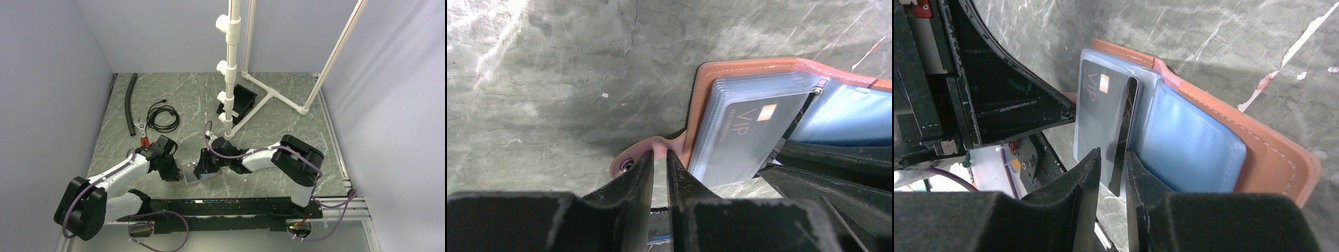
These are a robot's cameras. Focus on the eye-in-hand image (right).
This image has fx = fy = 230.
fingertip distance (the black card @ <1127, 120>) = 27 mm.
the card holder @ <1272, 157> left/right of gripper = Right.
tool tip to the light blue card @ <1188, 142> = 56 mm.
